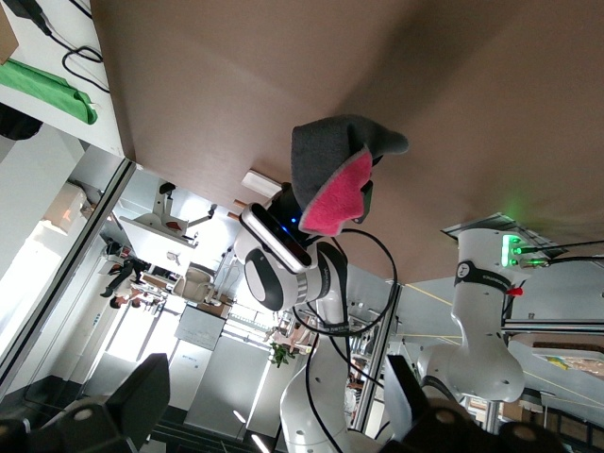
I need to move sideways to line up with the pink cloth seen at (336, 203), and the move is 0.051 metres to the right.
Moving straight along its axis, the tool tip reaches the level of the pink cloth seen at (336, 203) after 0.275 metres.
